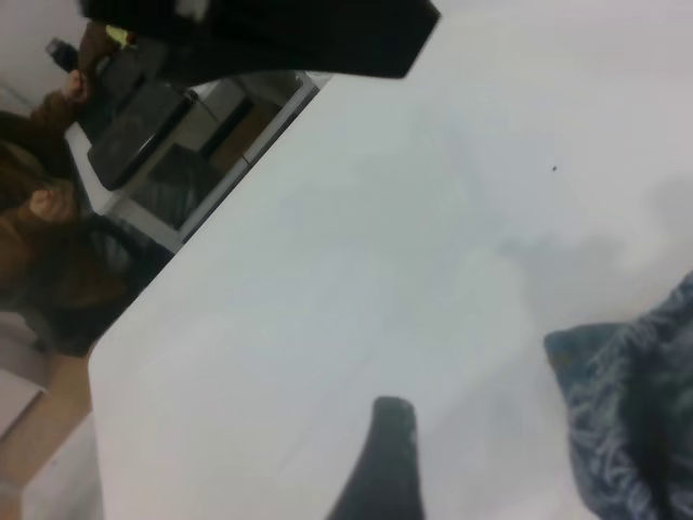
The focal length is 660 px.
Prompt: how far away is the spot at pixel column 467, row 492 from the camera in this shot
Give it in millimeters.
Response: approx. 90 mm

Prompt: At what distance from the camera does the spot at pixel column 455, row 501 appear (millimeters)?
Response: approx. 88 mm

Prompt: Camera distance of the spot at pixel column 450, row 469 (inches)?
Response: approx. 3.8 in

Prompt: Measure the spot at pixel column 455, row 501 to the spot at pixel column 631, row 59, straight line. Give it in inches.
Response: approx. 17.9 in

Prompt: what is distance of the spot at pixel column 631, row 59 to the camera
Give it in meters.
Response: approx. 0.464 m

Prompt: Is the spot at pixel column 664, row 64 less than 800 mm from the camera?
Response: yes

